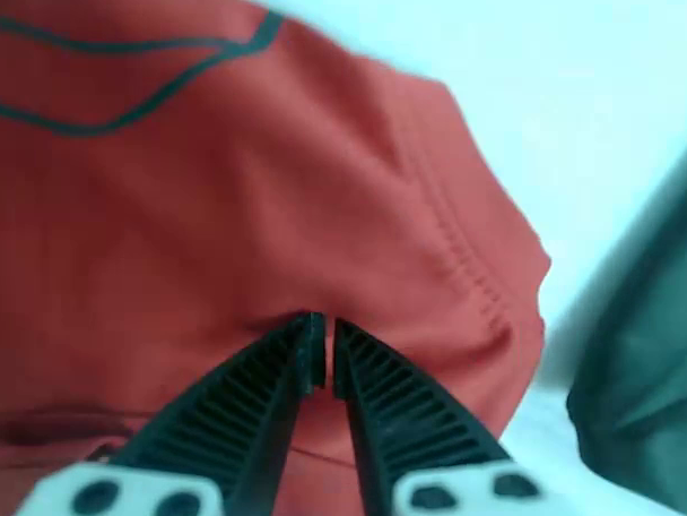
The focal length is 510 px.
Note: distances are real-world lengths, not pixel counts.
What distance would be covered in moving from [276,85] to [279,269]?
0.144 feet

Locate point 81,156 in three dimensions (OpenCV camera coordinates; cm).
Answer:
(-6.3, -2.4, 12.5)

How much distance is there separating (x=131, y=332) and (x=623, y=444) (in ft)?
0.424

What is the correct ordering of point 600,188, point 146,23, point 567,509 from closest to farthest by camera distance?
1. point 567,509
2. point 146,23
3. point 600,188

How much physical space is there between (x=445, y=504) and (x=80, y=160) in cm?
11.1

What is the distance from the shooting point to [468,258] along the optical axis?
5.09 inches

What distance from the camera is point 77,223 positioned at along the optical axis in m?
0.129

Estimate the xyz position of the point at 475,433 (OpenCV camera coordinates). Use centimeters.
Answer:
(2.3, 3.0, 8.8)

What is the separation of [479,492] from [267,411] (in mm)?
41

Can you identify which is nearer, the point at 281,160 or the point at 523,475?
the point at 523,475

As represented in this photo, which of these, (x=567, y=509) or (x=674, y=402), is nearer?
(x=567, y=509)

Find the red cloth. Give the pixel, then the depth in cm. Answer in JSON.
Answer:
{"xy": [477, 315], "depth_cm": 13.2}

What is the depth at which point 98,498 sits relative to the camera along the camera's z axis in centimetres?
7.3

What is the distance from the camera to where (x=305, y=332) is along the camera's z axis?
122mm

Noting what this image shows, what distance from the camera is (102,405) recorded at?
0.137m

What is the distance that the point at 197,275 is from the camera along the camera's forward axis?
0.131 meters

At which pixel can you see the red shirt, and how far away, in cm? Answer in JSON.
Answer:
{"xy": [207, 190], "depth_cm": 12.5}

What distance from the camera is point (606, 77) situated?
136mm

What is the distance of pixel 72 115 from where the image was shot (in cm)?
12.4
